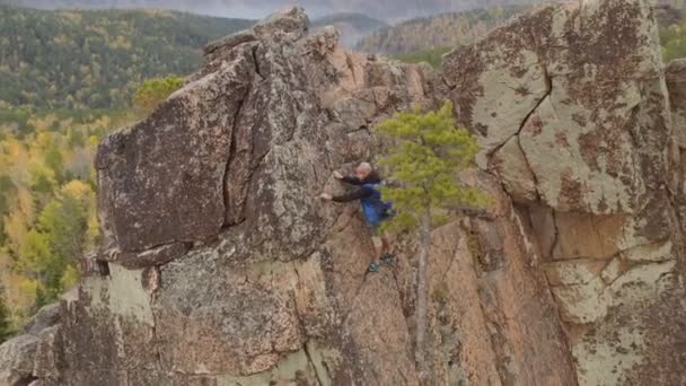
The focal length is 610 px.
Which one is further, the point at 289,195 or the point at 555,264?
the point at 555,264

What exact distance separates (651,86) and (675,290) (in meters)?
5.87

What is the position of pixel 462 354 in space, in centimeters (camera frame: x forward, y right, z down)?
(1533, 299, 406)

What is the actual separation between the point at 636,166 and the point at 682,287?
398 centimetres

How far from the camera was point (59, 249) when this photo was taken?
54.5 m

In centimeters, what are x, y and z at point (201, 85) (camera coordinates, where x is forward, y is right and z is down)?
(1395, -323, -246)

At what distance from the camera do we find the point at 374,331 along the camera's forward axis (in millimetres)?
13812

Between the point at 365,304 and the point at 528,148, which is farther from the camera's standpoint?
the point at 528,148

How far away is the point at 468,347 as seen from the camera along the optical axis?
15555mm

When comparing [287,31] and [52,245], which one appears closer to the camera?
[287,31]

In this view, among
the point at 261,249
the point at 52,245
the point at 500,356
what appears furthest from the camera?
the point at 52,245

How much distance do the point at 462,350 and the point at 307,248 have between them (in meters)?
5.01

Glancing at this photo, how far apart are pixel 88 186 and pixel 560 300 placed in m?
54.0

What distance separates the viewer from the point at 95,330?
15.6 m

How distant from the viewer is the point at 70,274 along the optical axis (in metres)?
47.6

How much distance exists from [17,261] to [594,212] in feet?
194

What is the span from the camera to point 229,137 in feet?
46.1

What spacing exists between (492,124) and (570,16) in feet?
11.5

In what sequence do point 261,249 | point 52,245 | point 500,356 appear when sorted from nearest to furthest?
point 261,249
point 500,356
point 52,245

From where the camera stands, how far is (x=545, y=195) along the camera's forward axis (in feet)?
57.1

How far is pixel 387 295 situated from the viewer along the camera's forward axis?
14.4 metres

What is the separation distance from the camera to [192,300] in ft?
44.6

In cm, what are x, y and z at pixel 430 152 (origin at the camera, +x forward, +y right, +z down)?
(1299, 186, -85)
